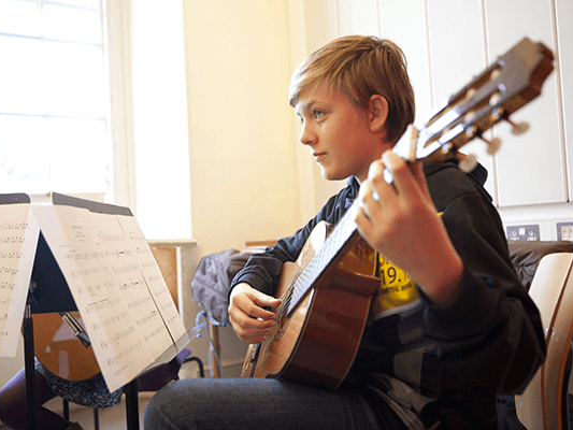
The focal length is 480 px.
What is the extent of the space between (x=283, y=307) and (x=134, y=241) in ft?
1.19

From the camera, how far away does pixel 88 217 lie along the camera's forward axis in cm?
91

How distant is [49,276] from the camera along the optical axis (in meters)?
1.09

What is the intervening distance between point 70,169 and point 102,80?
605 millimetres

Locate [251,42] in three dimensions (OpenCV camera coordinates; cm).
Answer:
(-22, -109, 308)

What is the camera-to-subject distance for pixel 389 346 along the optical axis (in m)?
0.83

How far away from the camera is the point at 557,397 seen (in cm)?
87

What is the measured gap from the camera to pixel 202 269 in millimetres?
2630

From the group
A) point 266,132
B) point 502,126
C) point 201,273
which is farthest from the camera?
point 266,132

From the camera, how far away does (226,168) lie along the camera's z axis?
2.97m

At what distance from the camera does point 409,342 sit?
0.79m

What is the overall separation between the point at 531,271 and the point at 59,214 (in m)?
1.33

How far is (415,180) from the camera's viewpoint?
61cm

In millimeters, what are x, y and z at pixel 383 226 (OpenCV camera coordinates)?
(121, 14, 602)

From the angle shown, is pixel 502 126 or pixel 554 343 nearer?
pixel 554 343

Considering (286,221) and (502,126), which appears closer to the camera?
(502,126)

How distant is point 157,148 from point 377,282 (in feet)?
7.88

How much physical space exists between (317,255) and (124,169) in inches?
93.6

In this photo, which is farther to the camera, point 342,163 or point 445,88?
point 445,88

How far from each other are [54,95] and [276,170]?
1.39 meters

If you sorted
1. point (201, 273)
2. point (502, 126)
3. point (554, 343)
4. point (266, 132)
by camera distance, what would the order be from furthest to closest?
point (266, 132) > point (201, 273) > point (502, 126) > point (554, 343)

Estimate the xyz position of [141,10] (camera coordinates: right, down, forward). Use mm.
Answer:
(-900, -1271, 3025)

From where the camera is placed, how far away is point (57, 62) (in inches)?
114
